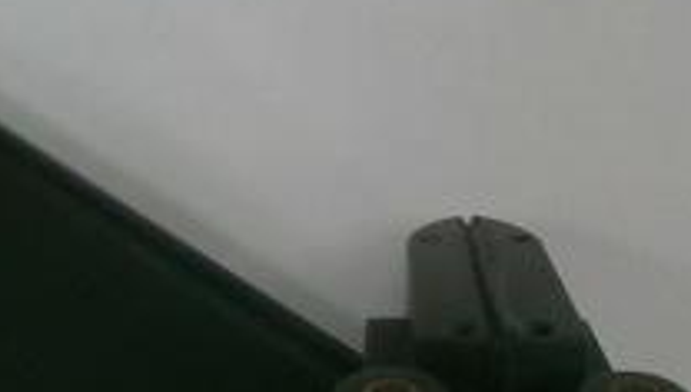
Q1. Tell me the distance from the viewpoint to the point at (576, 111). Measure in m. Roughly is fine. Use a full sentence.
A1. The distance from the camera to the point at (576, 111) is 0.11 metres.

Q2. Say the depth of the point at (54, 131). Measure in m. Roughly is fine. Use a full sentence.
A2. The camera is separated from the point at (54, 131) by 0.13 metres.

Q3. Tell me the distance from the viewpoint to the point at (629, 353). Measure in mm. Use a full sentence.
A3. The point at (629, 353) lies at roughly 105 millimetres from the camera.

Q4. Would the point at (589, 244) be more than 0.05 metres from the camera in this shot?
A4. yes

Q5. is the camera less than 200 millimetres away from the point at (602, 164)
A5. yes

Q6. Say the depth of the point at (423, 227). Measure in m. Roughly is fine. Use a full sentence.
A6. Looking through the camera, the point at (423, 227) is about 0.11 metres away.

